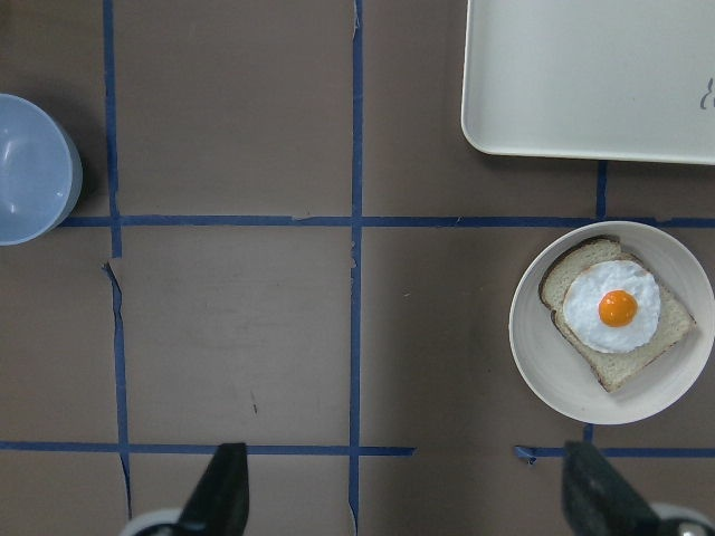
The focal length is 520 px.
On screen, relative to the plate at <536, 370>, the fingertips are lower.
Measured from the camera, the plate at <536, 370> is 515 millimetres away.
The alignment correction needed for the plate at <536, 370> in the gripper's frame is 160 millimetres to the right and 82 millimetres down.
